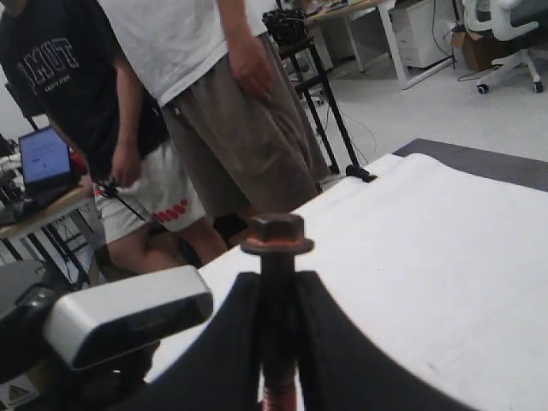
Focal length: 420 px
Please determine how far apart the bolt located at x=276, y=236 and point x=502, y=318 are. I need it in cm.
37.8 centimeters or so.
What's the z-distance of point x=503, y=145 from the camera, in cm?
Roughly 207.4 centimeters.
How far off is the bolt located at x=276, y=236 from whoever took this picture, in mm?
The camera is 108 millimeters from the bolt located at x=276, y=236.
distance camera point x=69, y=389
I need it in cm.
It's 19.5 centimeters away.
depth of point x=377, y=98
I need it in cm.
Around 352.4 centimeters.
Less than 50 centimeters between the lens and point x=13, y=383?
yes
